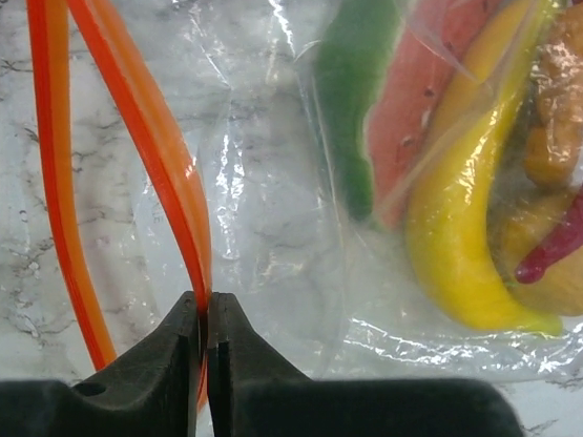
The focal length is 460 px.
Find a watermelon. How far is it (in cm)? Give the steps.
Location: (381, 68)
Edge pixels: (316, 52), (434, 107)
Apparent span = sqrt((434 - 316)**2 + (107 - 52)**2) = 130 px
True span ~ 5.8 cm
Distance from the camera = focal length * true span / apparent span = 460 * 5.8 / 130 = 20.5 cm
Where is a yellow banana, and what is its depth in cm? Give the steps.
Location: (459, 278)
Edge pixels: (483, 329), (486, 28)
Apparent span = sqrt((486 - 483)**2 + (329 - 28)**2) = 301 px
True span ~ 13.4 cm
Distance from the camera = focal length * true span / apparent span = 460 * 13.4 / 301 = 20.5 cm
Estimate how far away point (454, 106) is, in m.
0.193
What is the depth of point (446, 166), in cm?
19.6
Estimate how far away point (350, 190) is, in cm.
22.2
